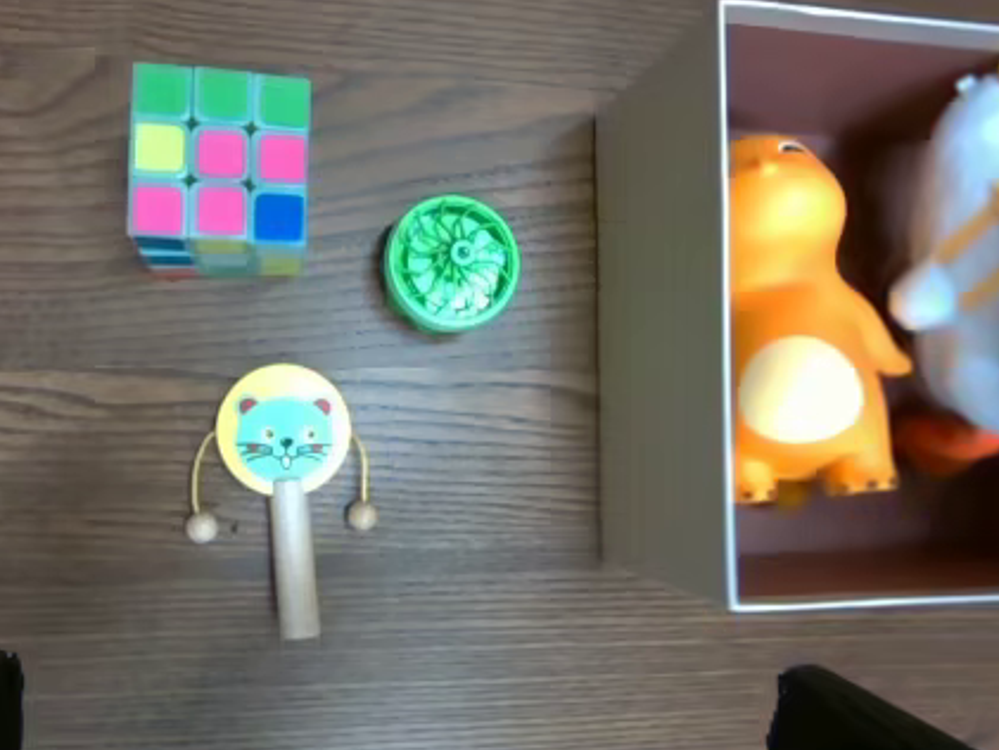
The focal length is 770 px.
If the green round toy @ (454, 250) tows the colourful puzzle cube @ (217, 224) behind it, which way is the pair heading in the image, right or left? right
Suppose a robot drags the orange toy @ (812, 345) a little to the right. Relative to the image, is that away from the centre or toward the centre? away from the centre
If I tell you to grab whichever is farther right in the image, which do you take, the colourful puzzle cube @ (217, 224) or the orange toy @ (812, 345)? the orange toy
